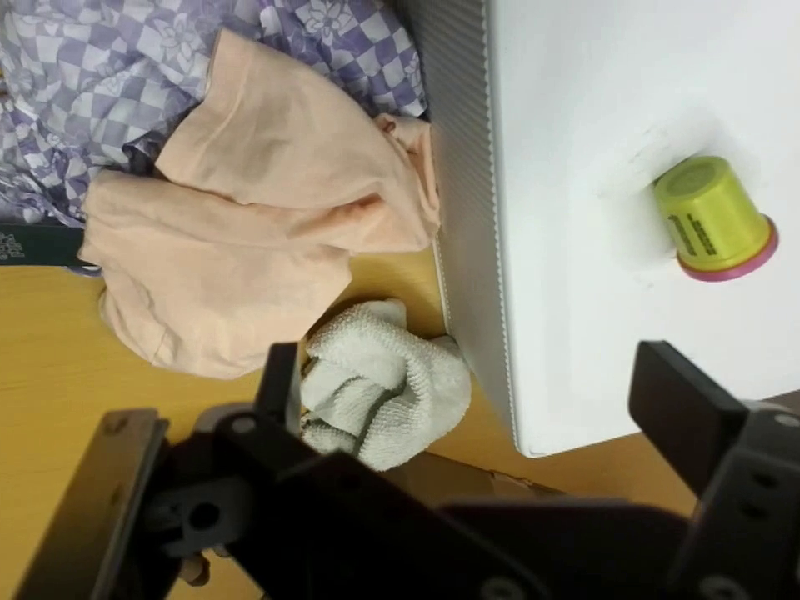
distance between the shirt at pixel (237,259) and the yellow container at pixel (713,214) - 28.6 cm
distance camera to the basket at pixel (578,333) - 38.9 cm
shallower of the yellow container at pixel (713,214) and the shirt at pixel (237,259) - the yellow container
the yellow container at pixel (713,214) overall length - 6.8 cm
